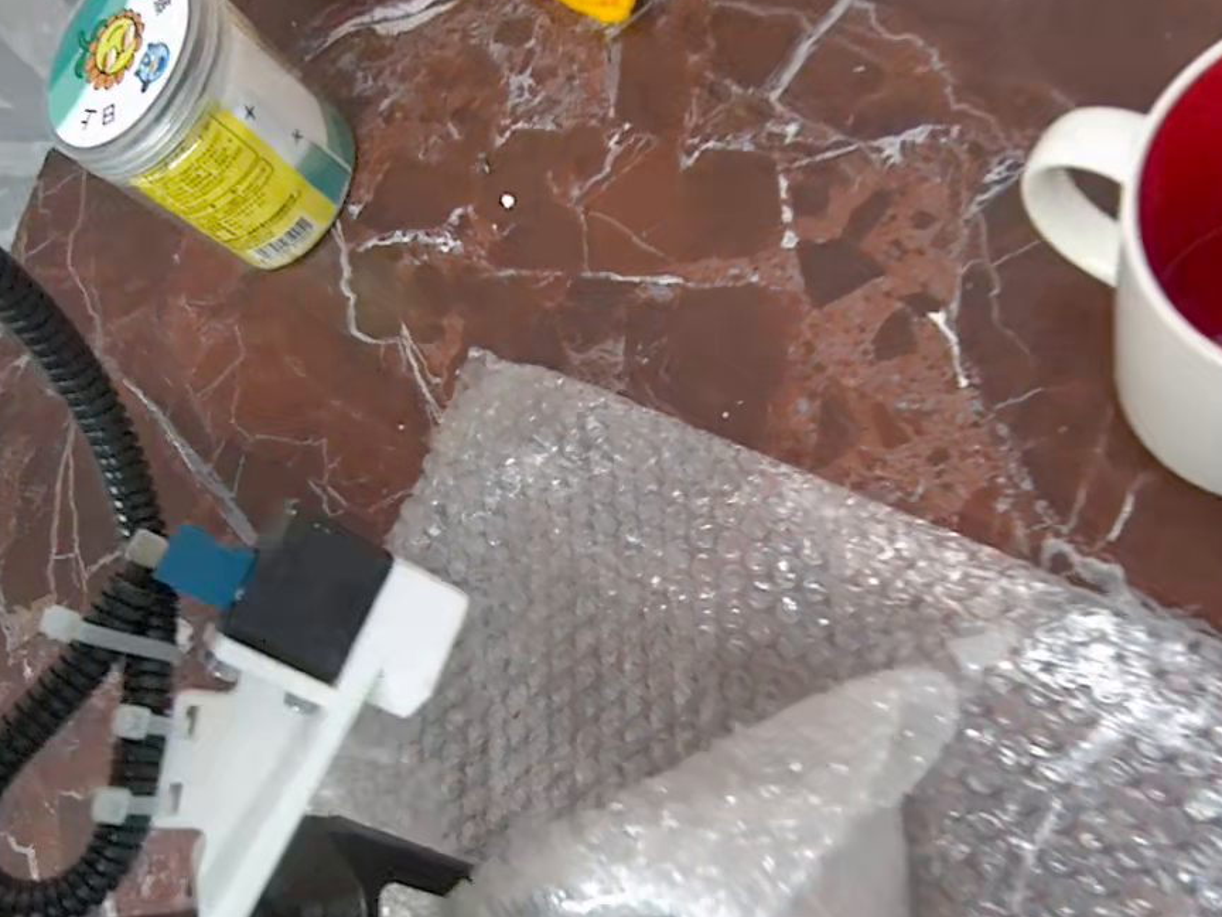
[INFO] more remote of the can and the handle: the can
[INFO] measured distance the can @ x=190, y=113 to the handle @ x=1095, y=142: 317 mm
